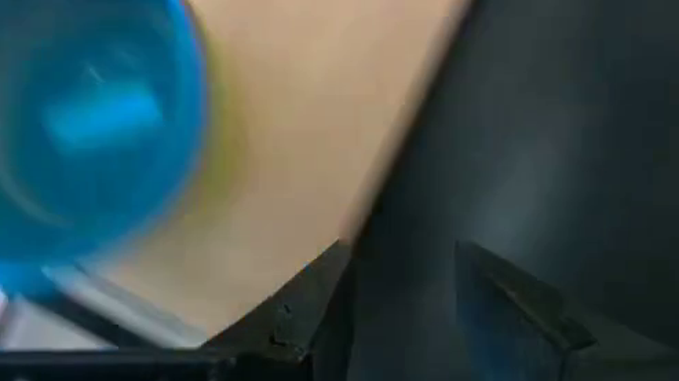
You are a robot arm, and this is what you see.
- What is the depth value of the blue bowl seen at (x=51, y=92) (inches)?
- Somewhere near 7.3in.
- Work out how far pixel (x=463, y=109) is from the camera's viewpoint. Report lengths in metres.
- The camera is 0.191m from pixel (x=463, y=109).
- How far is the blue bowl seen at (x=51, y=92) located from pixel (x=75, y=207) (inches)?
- Straight line: 1.9in.
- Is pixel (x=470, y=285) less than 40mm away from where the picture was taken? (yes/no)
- No.
